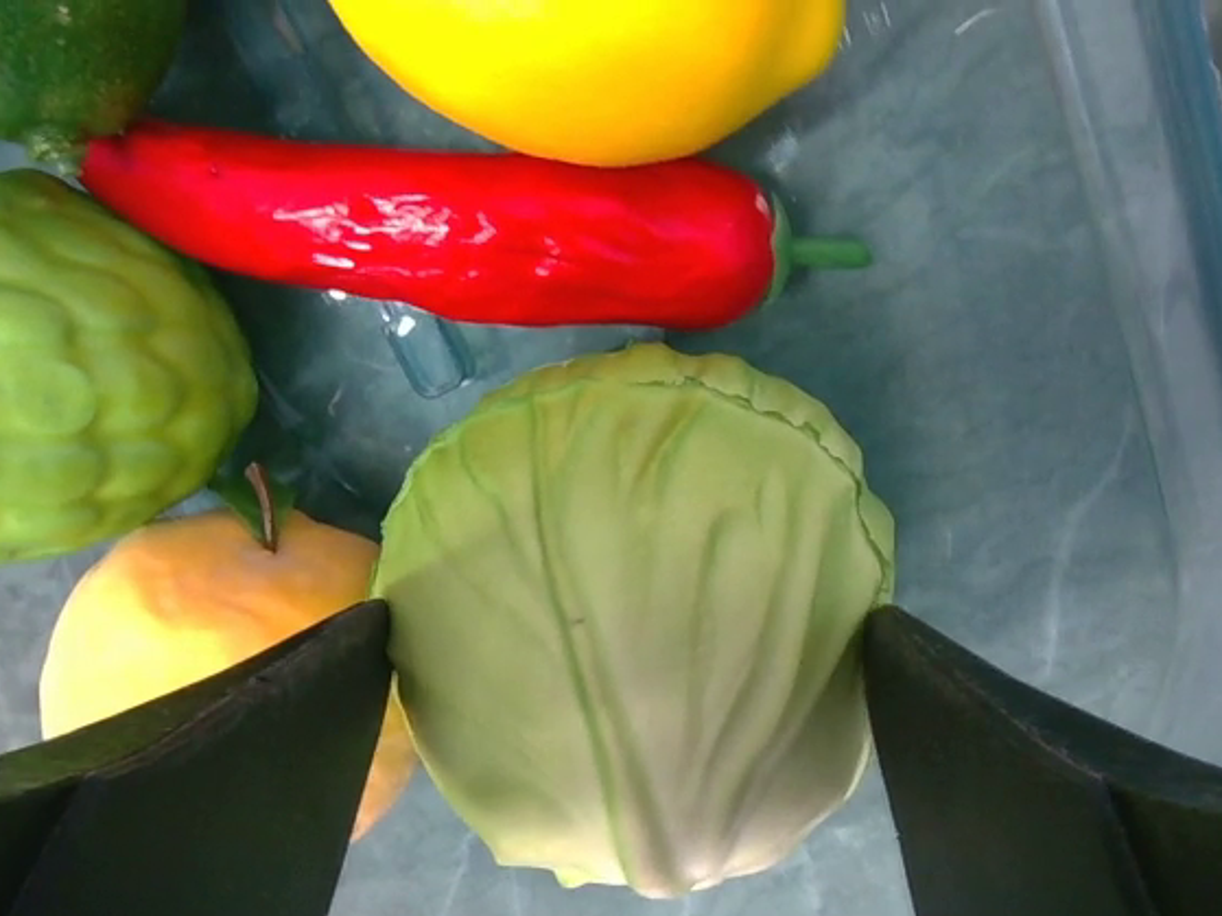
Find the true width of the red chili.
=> 1.1 inches
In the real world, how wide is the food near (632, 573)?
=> 3.1 inches
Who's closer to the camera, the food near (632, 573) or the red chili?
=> the food
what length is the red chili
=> 5.6 inches
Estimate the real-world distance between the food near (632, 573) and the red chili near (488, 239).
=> 2.6 inches
